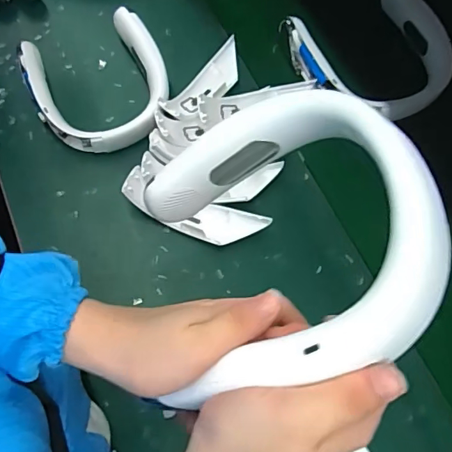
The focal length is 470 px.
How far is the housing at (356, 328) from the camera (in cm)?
29.2
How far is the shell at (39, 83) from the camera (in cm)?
66.0
